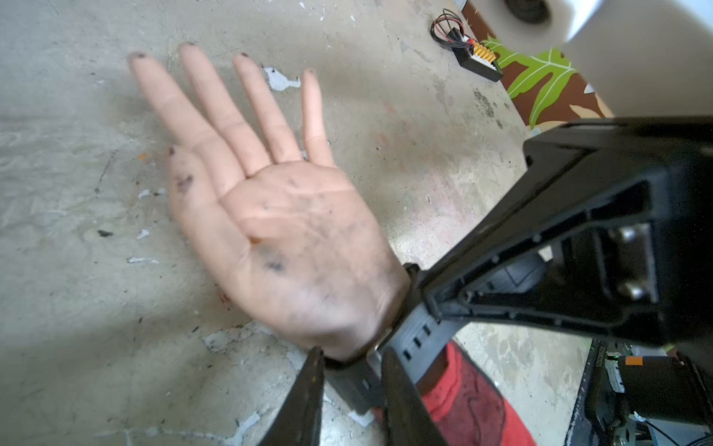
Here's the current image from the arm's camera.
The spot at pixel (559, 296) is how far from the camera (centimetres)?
10.6 cm
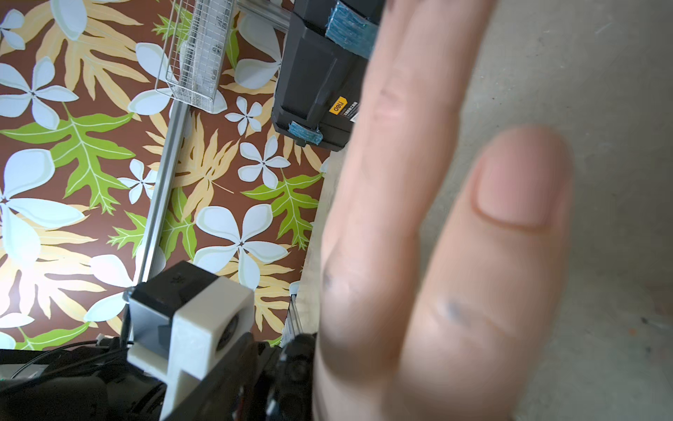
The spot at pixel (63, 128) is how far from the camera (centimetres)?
55.4 cm
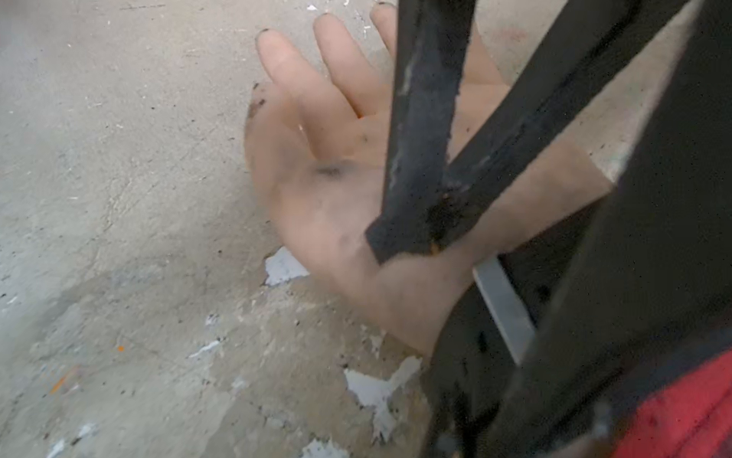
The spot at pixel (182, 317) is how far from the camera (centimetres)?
19.0 cm
